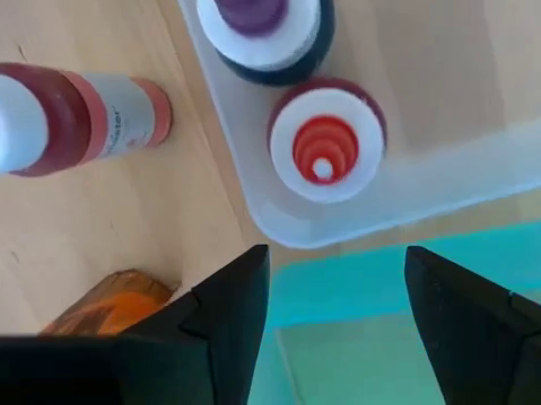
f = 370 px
<question>In the wrist-mounted camera's frame, is an up or a down shift needed to point at the purple-capped bottle at pixel (269,34)?</question>
<answer>up</answer>
<question>Is the target, the small red-capped bottle at pixel (41,119), left or right of where the fingers are?</question>
<answer>left</answer>
<question>Estimate how far the purple-capped bottle at pixel (269,34) sits to the left or right of the gripper tips.</question>
<answer>left 0.7 inches</answer>
<question>On the wrist camera, does the arm need to shift up or down to be pointed dead at the small red-capped bottle at pixel (41,119)?</question>
<answer>up</answer>
<question>What's the along-axis gap between the gripper tips and the small red-capped bottle at pixel (41,119)?</question>
<answer>roughly 0.3 inches</answer>
